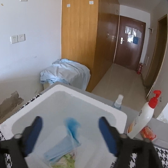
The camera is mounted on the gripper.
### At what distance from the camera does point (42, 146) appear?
19 cm.

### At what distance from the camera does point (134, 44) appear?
284 cm.

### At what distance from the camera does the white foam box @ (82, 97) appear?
20 cm.

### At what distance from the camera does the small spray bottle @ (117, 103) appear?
28 cm.

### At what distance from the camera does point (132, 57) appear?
311 cm.

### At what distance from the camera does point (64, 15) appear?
112 cm.

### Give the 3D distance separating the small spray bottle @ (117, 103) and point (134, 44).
351 cm.

